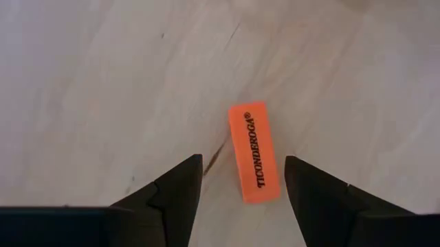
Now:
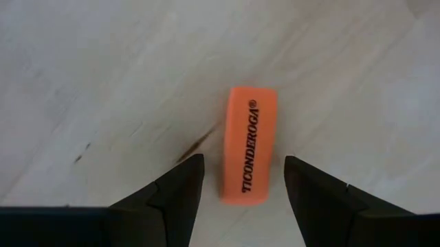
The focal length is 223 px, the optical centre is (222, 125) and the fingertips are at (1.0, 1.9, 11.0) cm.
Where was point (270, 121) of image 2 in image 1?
[265, 126]
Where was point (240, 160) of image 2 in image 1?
[249, 161]
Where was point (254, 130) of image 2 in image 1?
[254, 135]
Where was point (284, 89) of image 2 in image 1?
[270, 100]
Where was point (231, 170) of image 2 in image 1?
[244, 170]
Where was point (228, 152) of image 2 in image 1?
[238, 156]
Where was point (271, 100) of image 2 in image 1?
[262, 109]
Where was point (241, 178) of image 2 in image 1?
[254, 175]
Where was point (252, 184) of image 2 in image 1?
[265, 179]
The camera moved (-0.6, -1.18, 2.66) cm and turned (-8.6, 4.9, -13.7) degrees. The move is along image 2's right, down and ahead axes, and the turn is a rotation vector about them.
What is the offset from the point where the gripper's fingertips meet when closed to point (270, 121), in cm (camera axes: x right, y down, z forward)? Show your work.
Same point in image 1: (265, 126)
Lens distortion: small
With the camera's turn undone = (265, 126) rotated by (8.6, -4.9, 13.7) degrees = (248, 101)
Parallax in x = 248 - 270 = -22 px
Pixels from centre = 248 - 222 = 26 px
Depth = (focal length * move right - pixels from centre * move ahead) / parallax = (223 * (-0.6) - 26 * 2.66) / (-22) = (-133.8 - 69.16) / (-22) = -202.96 / (-22) = 9.2 cm
Right of the camera = (x - centre x) * depth / focal length = (270 - 222) * 9.2 / 223 = 2.0 cm
Down from the camera = (y - centre y) * depth / focal length = (121 - 125) * 9.2 / 223 = -0.2 cm
From the fingertips = (right, down, depth) - fingertips = (2.0, -0.2, 9.2) - (1.0, 1.9, 11.0) = (1.0, -2.1, -1.8) cm
If I closed now, would that point be between the fingertips? no
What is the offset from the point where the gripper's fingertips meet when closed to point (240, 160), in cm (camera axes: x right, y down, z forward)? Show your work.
Same point in image 1: (249, 161)
Lens distortion: small
With the camera's turn undone = (249, 161) rotated by (8.6, -4.9, 13.7) degrees = (225, 130)
Parallax in y = 130 - 160 = -30 px
Pixels from centre = 130 - 125 = 5 px
Depth = (focal length * move down - pixels from centre * move ahead) / parallax = (223 * (-1.18) - 5 * 2.66) / (-30) = (-263.14 - 13.3) / (-30) = -276.44 / (-30) = 9.2 cm
Right of the camera = (x - centre x) * depth / focal length = (240 - 222) * 9.2 / 223 = 0.7 cm
Down from the camera = (y - centre y) * depth / focal length = (160 - 125) * 9.2 / 223 = 1.4 cm
From the fingertips = (right, down, depth) - fingertips = (0.7, 1.4, 9.2) - (1.0, 1.9, 11.0) = (-0.3, -0.5, -1.8) cm
If I closed now, would that point be between the fingertips? maybe
